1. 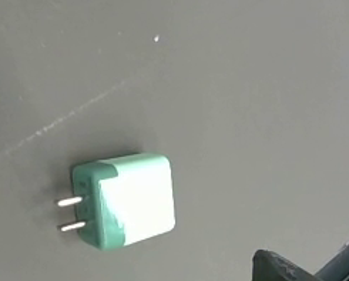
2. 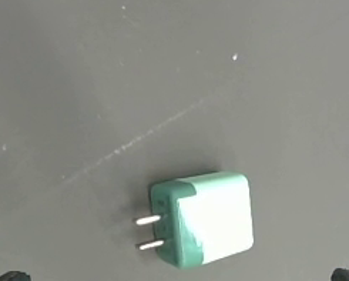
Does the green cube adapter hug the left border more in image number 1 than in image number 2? Yes.
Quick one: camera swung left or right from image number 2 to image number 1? Right.
